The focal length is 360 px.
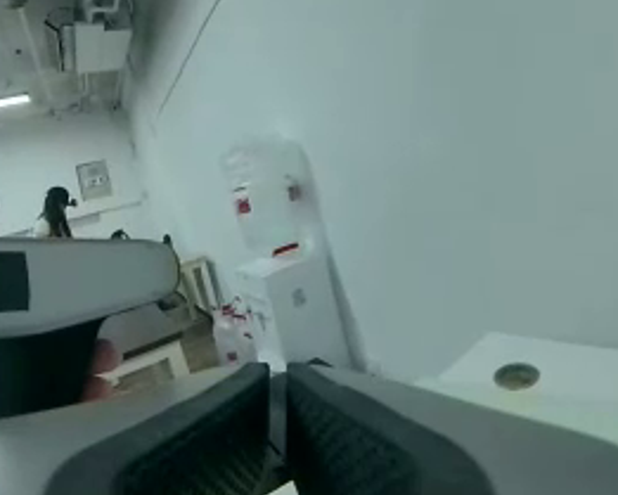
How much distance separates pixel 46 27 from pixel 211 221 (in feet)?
7.342

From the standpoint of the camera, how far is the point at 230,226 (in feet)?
7.614

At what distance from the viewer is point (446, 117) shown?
0.809 m

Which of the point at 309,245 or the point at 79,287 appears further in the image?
the point at 309,245

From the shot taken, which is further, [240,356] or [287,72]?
[240,356]

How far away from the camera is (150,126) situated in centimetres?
355.7

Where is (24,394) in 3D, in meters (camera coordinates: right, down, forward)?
(-0.101, 0.058, 0.107)

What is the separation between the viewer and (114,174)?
5020 mm

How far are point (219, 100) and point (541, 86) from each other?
5.517ft

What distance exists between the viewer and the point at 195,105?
86.95 inches

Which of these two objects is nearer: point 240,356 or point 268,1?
point 268,1

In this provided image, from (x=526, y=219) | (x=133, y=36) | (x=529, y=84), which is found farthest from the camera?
(x=133, y=36)

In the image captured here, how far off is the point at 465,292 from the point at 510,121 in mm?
465

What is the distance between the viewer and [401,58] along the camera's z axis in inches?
33.07

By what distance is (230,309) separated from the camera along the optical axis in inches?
87.80

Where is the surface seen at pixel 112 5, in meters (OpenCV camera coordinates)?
(-1.449, -1.754, 2.023)

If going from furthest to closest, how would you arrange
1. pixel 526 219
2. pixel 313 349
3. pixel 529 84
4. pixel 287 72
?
pixel 313 349, pixel 287 72, pixel 526 219, pixel 529 84

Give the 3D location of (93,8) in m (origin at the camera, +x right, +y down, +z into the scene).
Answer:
(-1.593, -1.733, 1.987)

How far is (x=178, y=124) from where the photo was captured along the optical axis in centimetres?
264.1

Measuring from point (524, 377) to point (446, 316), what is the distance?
1.747 feet

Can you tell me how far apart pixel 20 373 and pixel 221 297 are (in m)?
3.021

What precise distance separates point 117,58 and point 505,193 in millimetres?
3704

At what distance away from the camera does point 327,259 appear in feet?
4.721
